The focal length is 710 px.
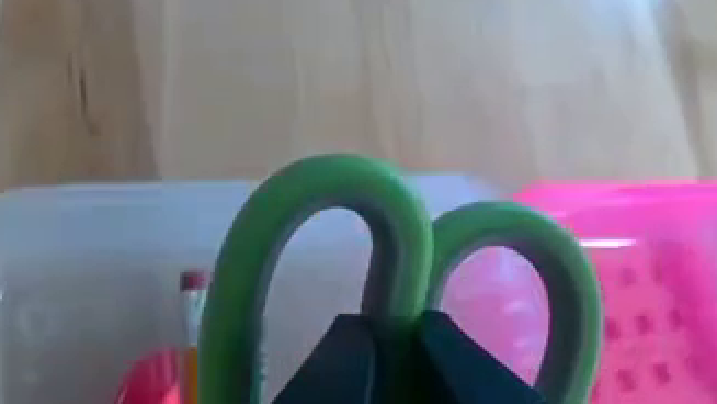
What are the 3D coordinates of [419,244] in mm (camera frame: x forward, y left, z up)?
(103, -9, -6)

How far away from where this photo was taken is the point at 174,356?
0.151 meters

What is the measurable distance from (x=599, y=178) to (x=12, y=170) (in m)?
0.188

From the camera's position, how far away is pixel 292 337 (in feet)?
0.566

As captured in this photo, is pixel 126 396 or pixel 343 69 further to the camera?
pixel 343 69

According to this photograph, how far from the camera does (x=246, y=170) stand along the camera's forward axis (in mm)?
186

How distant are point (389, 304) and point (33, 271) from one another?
9.0 cm

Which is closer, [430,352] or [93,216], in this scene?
[430,352]

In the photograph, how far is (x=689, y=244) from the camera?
0.256m

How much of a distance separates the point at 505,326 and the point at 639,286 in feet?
0.205

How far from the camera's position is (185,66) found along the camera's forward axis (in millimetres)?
189

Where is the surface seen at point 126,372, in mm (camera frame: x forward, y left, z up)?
(152, 51, -37)

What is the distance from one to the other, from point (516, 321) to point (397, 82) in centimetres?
8.1

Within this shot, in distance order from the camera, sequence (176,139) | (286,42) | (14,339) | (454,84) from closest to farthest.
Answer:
(14,339) < (176,139) < (286,42) < (454,84)

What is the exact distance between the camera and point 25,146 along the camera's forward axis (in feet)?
0.525

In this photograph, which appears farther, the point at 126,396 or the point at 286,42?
the point at 286,42

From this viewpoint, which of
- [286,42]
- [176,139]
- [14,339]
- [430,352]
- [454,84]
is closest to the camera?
[430,352]

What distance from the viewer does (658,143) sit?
10.87 inches

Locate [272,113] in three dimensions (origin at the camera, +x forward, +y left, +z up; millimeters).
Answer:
(197, 24, 24)

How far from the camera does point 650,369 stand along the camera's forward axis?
22.4 centimetres

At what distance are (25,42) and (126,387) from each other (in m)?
0.088

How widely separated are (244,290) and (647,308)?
17.5 cm

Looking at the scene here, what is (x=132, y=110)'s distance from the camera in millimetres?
177
